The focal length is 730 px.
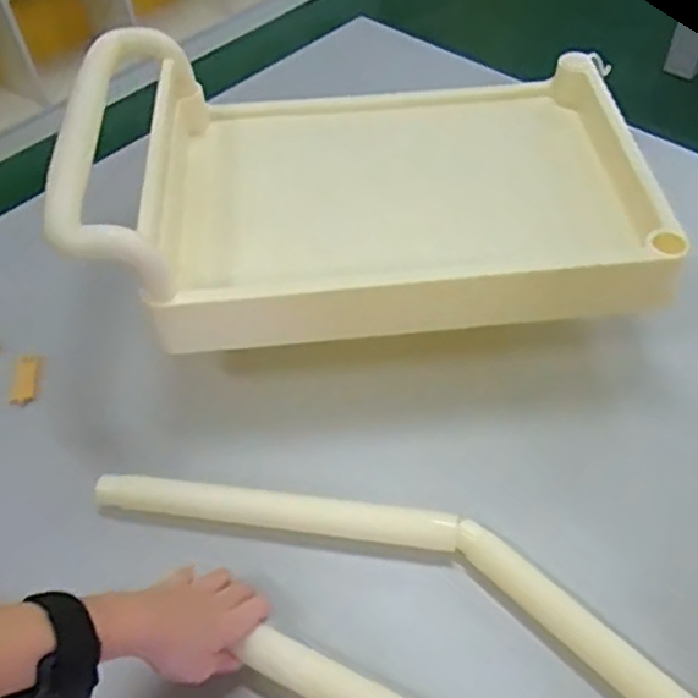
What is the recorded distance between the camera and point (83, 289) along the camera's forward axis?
3.229 ft

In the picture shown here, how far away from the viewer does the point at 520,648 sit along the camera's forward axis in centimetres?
55.7

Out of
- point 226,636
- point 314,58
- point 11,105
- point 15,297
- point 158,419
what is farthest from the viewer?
point 11,105

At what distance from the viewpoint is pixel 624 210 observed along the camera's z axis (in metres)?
0.702

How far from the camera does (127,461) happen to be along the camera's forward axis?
2.332 feet

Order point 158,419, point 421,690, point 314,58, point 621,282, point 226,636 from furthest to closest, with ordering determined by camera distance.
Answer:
point 314,58, point 158,419, point 621,282, point 421,690, point 226,636

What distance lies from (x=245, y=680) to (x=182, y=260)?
1.176 ft

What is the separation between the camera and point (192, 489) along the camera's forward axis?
637mm

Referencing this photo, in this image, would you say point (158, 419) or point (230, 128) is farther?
point (230, 128)

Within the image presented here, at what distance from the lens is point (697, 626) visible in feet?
1.961

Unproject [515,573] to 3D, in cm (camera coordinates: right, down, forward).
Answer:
(13.2, 17.9, 57.4)

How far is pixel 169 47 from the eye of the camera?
754mm

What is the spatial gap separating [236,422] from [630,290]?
0.392 m

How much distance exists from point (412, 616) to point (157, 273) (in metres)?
0.352

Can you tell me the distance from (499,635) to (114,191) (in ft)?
1.617

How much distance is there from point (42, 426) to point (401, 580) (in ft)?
1.244

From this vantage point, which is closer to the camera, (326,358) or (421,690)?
(421,690)

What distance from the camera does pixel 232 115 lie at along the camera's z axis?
859 millimetres

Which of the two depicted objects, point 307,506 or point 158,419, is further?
point 158,419

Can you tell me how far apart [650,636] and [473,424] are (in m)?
0.250

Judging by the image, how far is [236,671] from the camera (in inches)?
21.26

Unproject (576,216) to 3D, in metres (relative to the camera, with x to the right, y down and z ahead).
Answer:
(0.226, -0.131, 0.720)

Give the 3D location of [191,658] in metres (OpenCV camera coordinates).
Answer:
(-0.102, 0.200, 0.471)
